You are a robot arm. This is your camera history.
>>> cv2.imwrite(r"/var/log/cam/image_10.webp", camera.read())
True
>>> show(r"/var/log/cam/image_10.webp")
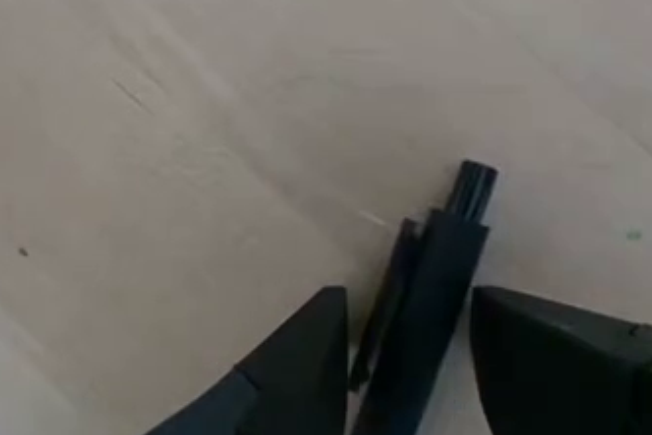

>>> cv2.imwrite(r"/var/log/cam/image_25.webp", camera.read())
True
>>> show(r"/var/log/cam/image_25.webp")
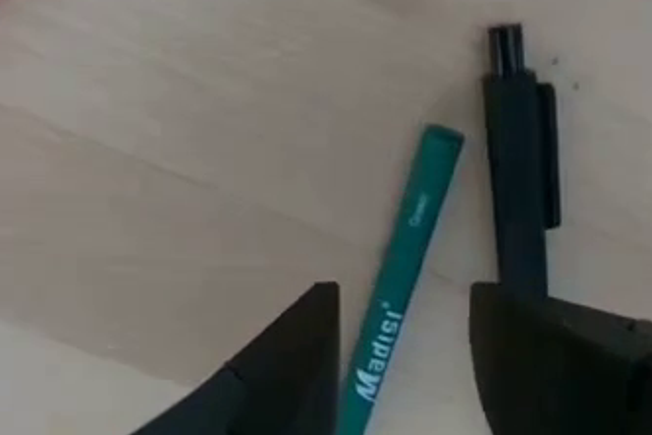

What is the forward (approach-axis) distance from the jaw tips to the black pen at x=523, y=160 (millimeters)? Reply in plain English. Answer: The black pen at x=523, y=160 is 30 mm ahead.
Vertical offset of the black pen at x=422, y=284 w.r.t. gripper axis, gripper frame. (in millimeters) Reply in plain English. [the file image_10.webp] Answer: Moving 5 mm up aligns it.
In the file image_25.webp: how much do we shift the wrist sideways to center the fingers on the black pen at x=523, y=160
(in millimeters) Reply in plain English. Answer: Looks like 24 mm to the right.
